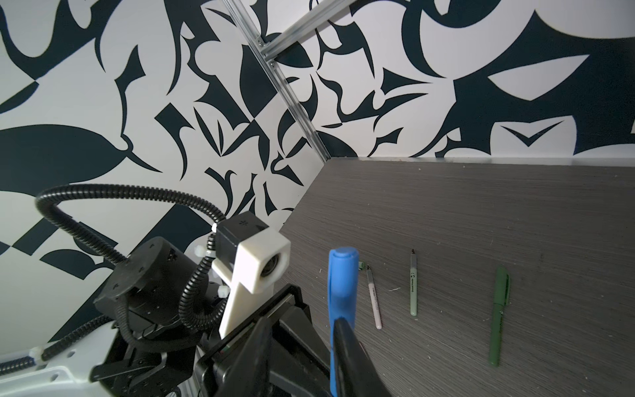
> Tool tip moves 10cm along its heading. Still short of the pale green pen at <414, 285> afterwards?
yep
> Give a pixel on the dark green pen, and its distance along the optical axis in centimeters.
<498, 316>, 32.4cm
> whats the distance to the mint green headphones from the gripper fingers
The camera can't see the mint green headphones from here.
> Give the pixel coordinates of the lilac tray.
I'd need a view that shows the lilac tray, and this one doesn't.
